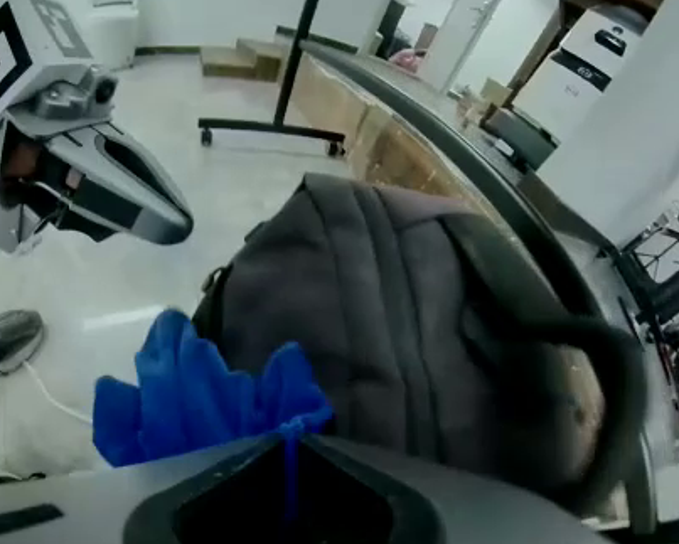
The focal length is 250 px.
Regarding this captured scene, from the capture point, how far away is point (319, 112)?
1.204 meters

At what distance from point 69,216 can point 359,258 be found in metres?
0.218

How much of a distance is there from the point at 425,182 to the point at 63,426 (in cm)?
101.3

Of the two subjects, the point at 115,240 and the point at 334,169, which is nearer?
the point at 115,240

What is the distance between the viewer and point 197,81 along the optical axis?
129.6 centimetres

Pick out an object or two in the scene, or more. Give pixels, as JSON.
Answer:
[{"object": "blue cloth", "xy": [192, 384]}, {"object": "backpack", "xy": [420, 320]}]

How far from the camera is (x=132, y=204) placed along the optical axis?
12.2cm

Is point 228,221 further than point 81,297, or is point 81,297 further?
point 228,221

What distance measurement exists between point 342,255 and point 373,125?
3.065 feet

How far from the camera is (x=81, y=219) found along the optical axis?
137 mm

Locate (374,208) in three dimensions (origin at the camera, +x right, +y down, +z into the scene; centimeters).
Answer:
(2.2, -4.0, 16.0)

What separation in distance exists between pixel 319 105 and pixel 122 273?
1203 millimetres

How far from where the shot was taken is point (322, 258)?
6.10 inches

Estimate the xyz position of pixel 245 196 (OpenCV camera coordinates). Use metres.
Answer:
(-0.272, -0.232, 0.717)

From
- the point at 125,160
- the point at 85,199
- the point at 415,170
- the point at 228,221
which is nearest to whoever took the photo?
the point at 85,199

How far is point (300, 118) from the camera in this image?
129.7cm

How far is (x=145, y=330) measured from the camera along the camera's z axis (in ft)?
1.229

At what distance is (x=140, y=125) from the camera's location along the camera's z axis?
0.793 meters
